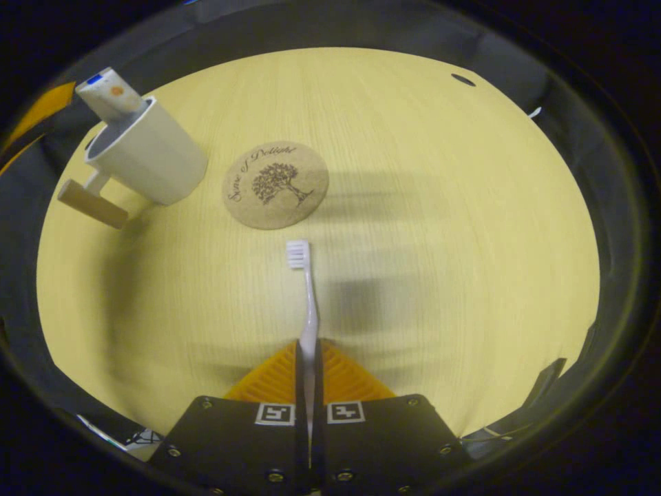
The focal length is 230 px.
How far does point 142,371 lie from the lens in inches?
4.66

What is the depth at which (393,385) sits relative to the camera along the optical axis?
12.5cm

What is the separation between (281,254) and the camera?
14.7cm

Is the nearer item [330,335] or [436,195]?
[330,335]

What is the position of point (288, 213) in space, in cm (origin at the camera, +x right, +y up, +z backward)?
(-2.8, 2.7, -15.3)

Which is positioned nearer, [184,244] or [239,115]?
[184,244]

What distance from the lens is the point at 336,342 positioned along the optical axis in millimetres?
133

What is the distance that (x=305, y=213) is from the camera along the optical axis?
0.154 m

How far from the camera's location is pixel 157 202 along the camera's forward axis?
147mm

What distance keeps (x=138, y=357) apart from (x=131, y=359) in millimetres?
14

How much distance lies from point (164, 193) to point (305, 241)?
118 mm

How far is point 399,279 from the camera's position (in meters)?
0.144

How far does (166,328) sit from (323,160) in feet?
0.637

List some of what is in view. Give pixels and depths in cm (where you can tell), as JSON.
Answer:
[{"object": "white toothbrush", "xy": [308, 298], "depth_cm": 13.7}, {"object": "tube", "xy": [110, 94]}, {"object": "round cork coaster", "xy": [274, 184], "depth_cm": 15.7}, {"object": "light wooden desk", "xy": [432, 227], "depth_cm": 15.4}]

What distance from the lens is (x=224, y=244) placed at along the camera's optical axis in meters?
0.149

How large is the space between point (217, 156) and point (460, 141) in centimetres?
23.6

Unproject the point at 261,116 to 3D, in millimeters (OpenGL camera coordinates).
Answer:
(-62, 151, -185)
